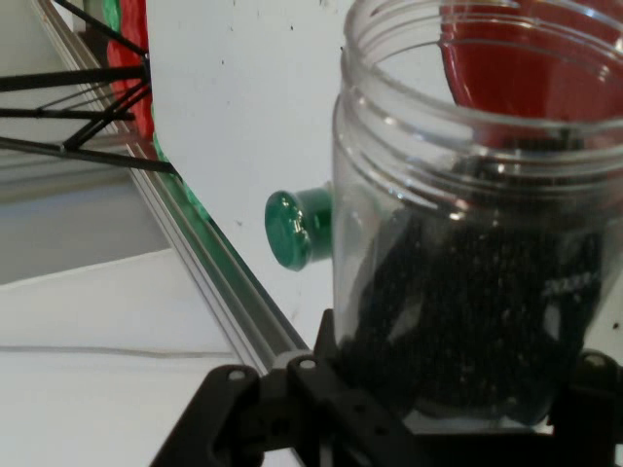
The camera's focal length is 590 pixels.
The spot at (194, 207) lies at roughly 36.1 inches from the camera.
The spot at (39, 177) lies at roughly 41.1 inches from the camera.
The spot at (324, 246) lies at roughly 10.2 inches from the camera.
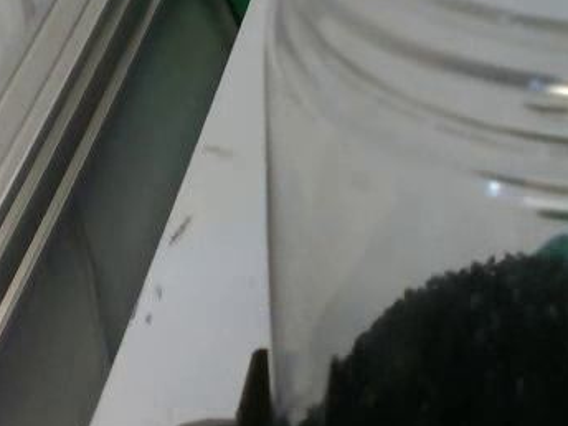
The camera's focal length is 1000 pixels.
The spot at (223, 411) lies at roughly 16.6 inches from the camera.
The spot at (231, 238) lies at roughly 19.1 inches from the camera.
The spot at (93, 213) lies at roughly 30.5 inches from the camera.
